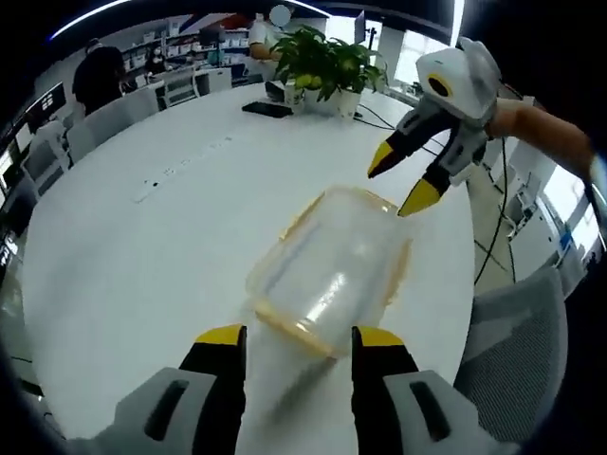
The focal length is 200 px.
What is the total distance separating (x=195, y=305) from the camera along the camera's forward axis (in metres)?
0.191

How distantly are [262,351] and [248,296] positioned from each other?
0.207 ft

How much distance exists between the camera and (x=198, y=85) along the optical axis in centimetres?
224.4

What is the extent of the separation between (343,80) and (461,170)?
21.98 inches

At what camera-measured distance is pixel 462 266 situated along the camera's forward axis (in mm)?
273

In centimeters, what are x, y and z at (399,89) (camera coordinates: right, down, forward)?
(159.1, -233.4, 230.1)

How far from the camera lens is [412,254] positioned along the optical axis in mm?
274

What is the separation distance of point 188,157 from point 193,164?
3.9 centimetres

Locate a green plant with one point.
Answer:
(327,62)

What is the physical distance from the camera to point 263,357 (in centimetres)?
17.0

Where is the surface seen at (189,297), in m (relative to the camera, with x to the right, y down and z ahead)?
(-0.127, 0.071, 0.195)

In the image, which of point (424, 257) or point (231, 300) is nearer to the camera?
point (231, 300)

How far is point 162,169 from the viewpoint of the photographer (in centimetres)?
33.7

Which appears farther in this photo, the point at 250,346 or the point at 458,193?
the point at 458,193

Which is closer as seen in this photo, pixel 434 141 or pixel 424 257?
pixel 424 257

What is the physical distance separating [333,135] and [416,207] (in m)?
0.407

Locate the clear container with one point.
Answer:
(332,275)

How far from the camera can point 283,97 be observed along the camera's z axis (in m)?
0.633

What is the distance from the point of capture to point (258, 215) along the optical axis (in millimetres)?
283

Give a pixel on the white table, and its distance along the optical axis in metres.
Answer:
(142, 237), 0.232 metres
